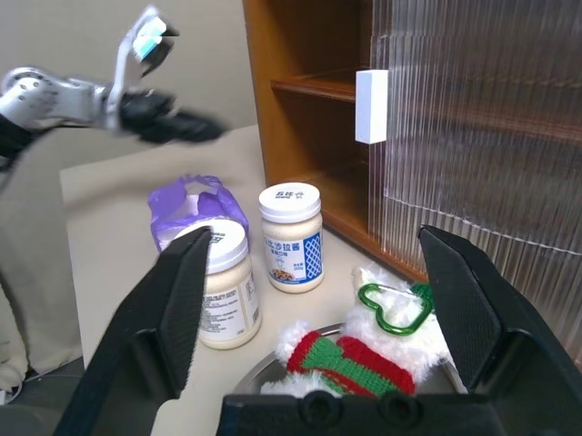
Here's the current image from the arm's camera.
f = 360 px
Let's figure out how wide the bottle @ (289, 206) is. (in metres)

Maybe 0.051 metres.

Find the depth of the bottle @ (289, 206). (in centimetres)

It's roughly 29.5 centimetres from the lens.

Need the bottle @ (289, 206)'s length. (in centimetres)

Roughly 10.0 centimetres.

